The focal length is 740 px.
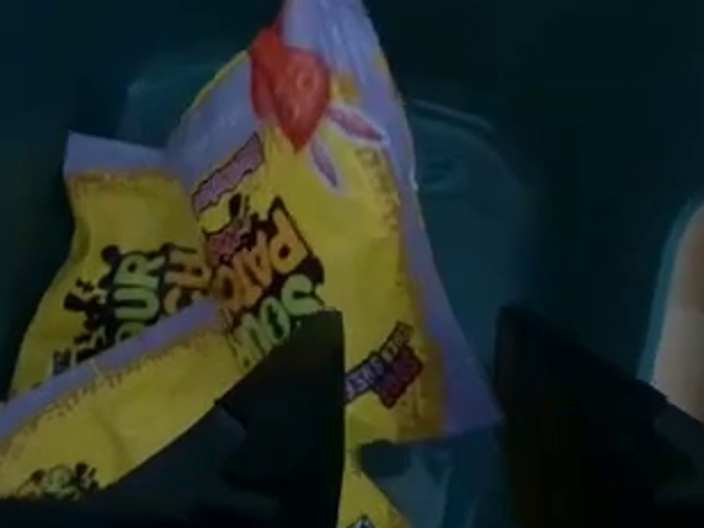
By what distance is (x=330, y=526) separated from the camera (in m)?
0.092

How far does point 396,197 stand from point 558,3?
54mm

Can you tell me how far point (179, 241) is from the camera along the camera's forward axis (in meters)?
0.173

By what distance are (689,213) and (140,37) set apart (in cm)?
12.7

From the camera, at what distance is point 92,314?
0.556 ft

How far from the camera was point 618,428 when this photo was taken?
0.229 feet

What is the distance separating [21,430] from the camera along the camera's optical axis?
165 millimetres

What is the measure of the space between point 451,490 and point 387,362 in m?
0.075

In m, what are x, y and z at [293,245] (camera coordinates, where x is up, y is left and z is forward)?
(0.003, 0.010, 0.123)

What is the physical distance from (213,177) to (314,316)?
0.041 meters

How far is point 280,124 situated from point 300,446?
0.067 m

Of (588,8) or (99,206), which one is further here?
(99,206)

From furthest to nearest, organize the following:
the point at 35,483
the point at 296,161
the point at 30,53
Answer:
the point at 35,483 → the point at 30,53 → the point at 296,161

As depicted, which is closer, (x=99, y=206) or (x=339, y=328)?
(x=339, y=328)

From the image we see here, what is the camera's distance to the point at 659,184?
0.487ft

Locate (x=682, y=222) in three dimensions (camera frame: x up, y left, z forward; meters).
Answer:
(0.008, -0.064, 0.145)

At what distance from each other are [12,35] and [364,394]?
0.093 metres

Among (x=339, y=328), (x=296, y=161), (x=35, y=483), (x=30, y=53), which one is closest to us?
(x=339, y=328)

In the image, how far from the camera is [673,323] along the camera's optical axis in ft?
0.649

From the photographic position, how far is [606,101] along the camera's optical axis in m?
0.152

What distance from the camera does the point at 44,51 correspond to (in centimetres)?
14.8

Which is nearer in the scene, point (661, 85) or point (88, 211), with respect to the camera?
point (661, 85)

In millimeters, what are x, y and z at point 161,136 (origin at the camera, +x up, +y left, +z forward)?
(33, 49, 186)
